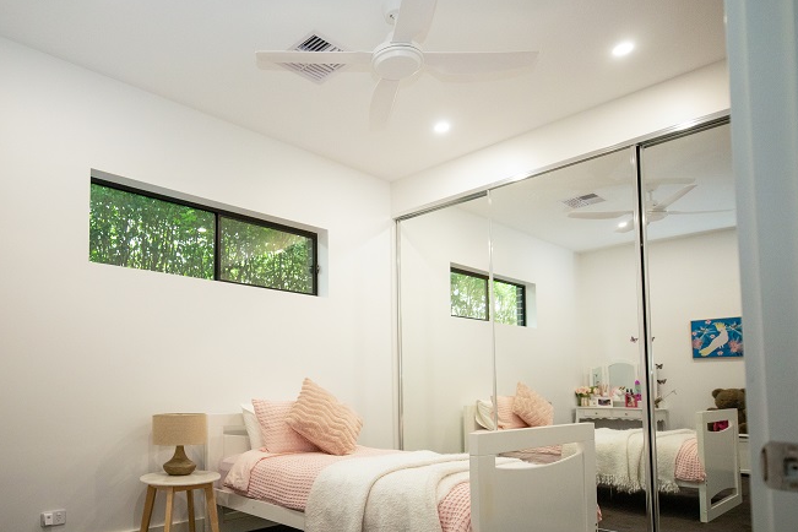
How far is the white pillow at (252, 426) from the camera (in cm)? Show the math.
Edges: (246, 403), (257, 449)
True span ≈ 30.1 cm
Span in pixels = √((257 − 246)² + (449 − 403)²) = 47 px
Focal length ≈ 650 px
Distance from the camera = focal length × true span ÷ span in pixels = 650 × 30.1 ÷ 47 = 416.3 cm
